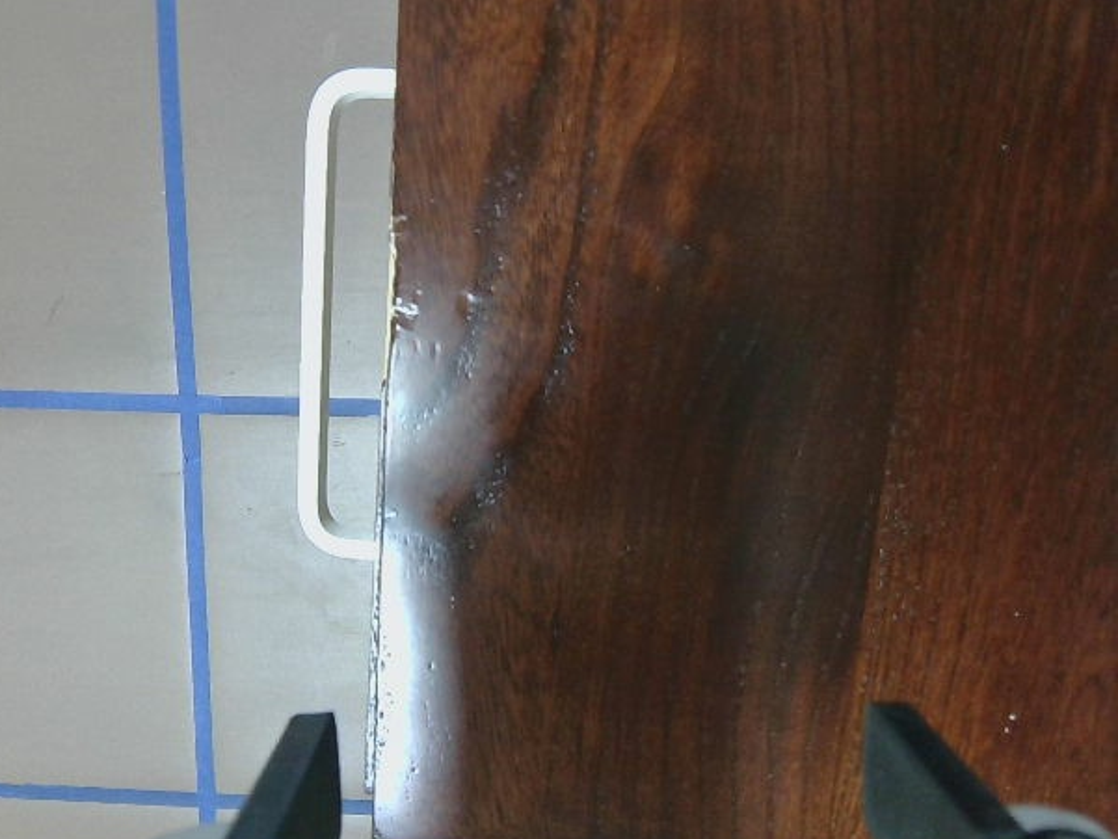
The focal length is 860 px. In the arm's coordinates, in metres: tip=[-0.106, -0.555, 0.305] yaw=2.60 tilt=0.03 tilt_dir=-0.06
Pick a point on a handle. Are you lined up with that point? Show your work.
Handle: pixel (356, 84)
Spot straight below the gripper: (580, 569)
Error right in the picture ≈ -0.070 m
Error up in the picture ≈ 0.151 m
Picture right, in the arm's axes = (cos(yaw), sin(yaw)) = (cos(2.60), sin(2.60)) = (-0.857, 0.516)
Picture up, in the arm's axes = (-sin(yaw), cos(yaw)) = (-0.516, -0.857)
Move = error right × picture right + error up × picture up = -0.070 × (-0.857, 0.516) + 0.151 × (-0.516, -0.857) = (-0.018, -0.166) m
Goal = tip + move = (-0.106, -0.555) + (-0.018, -0.166) = (-0.124, -0.721) m
Length of the move = √((-0.018)² + (-0.166)²) = 0.167 m
Lined up (within 0.02 m)? 0.167 ≥ 0.02, so no
